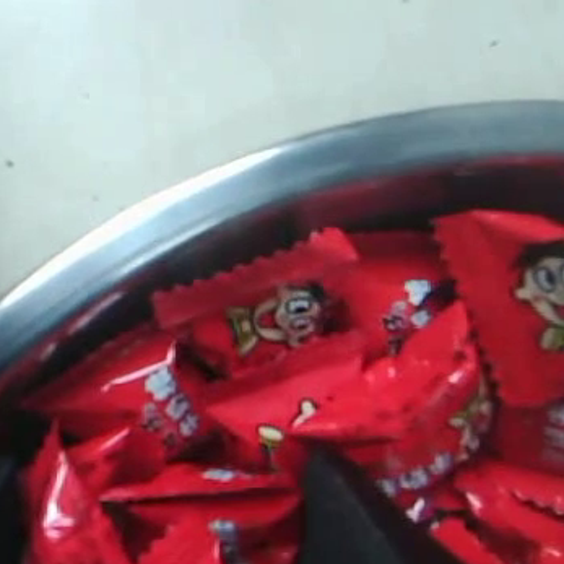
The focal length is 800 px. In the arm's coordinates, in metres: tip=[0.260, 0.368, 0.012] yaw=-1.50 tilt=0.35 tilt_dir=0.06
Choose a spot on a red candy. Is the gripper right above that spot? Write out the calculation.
Red candy: pixel (262, 308)
Spot straight below the gripper: (161, 509)
Offset right in the image ≈ 0.014 m
Offset up in the image ≈ 0.031 m
Image right, in the arm's axes = (cos(yaw), sin(yaw)) = (cos(-1.50), sin(-1.50)) = (0.071, -0.997)
Image up, in the arm's axes = (-sin(yaw), cos(yaw)) = (0.997, 0.071)
Move = offset right × image right + offset up × image up = 0.014 × (0.071, -0.997) + 0.031 × (0.997, 0.071) = (0.032, -0.012) m
New position = tip + move = (0.260, 0.368) + (0.032, -0.012) = (0.292, 0.356) m
Length of the move = √(0.032² + (-0.012)²) = 0.034 m
Lined up (within 0.02 m)? 0.034 ≥ 0.02, so no
